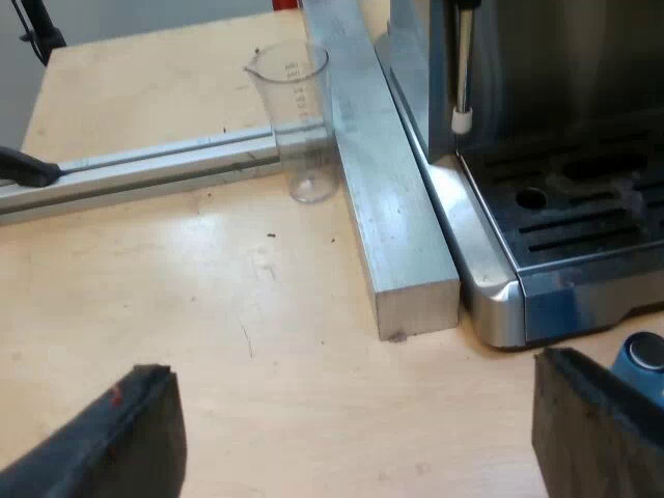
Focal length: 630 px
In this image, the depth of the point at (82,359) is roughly 0.421 m.
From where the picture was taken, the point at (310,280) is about 0.444 m away.
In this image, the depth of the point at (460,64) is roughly 0.376 m.
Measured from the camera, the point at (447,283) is 0.370 m away.
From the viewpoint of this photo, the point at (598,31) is 0.384 m away.
